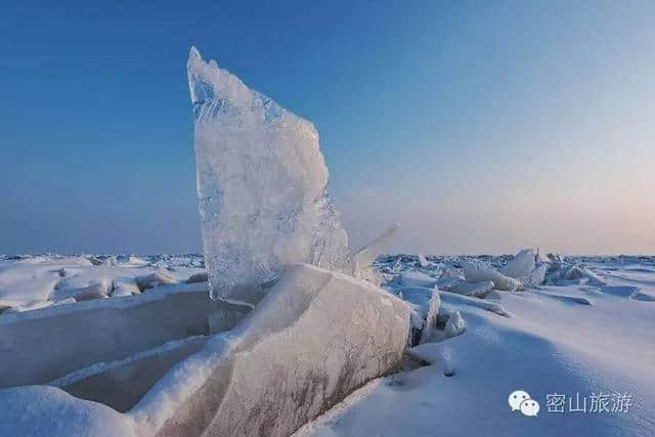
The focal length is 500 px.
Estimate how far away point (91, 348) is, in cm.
242.3
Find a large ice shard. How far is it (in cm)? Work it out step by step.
Location: (257, 184)
Edges: (193, 47), (284, 264)
Size in the image = sqrt((284 - 193)^2 + (264 - 47)^2) = 235 px
Actual size ≈ 110.0 cm
Distance from the camera = focal length * actual size / size in the image = 500 * 110.0 / 235 = 234.0 cm
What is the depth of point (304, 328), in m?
2.087
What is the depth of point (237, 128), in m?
2.306
